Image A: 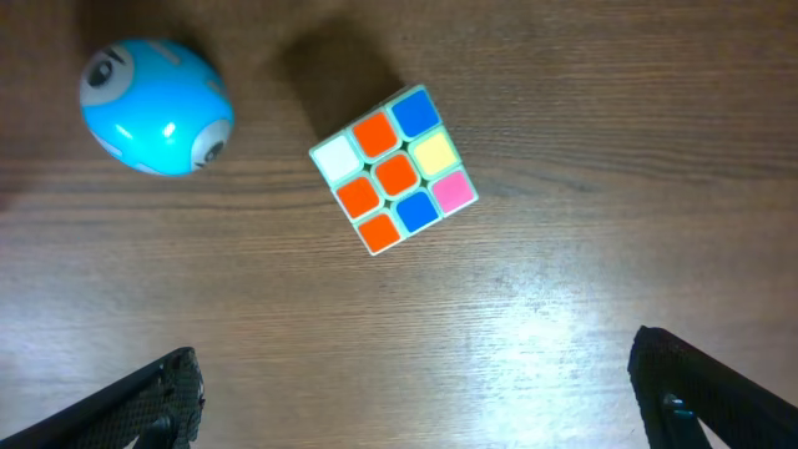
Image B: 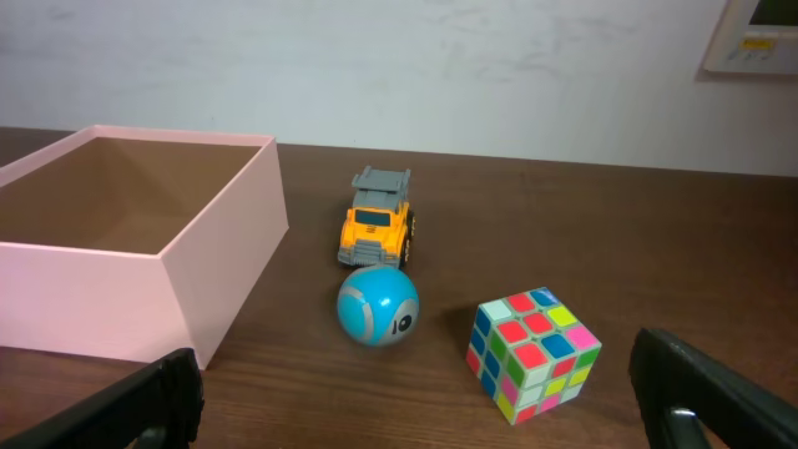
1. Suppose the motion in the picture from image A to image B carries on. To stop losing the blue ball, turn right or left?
right
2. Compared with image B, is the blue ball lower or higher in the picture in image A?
higher
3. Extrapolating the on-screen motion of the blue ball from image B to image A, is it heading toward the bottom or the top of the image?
the top
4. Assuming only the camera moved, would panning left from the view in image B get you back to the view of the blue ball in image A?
no
